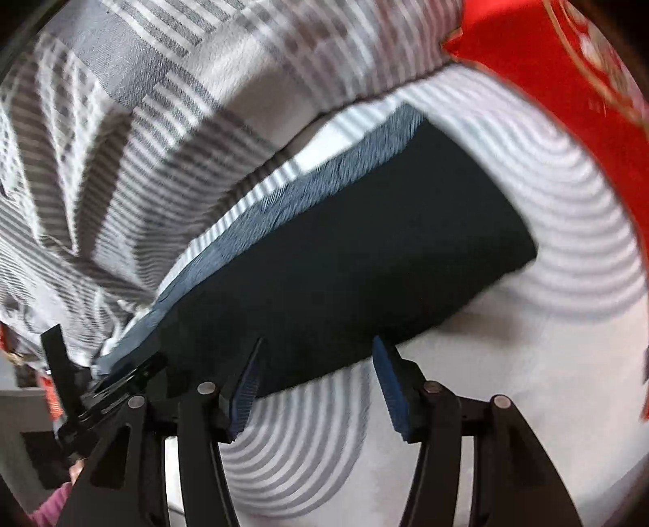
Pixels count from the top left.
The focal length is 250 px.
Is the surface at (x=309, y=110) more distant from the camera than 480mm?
No.
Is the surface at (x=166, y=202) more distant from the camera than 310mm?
No.
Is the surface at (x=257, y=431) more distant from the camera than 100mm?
Yes.
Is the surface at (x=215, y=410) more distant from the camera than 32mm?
Yes.
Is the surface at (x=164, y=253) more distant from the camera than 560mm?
No.
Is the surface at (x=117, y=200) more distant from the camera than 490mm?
No.
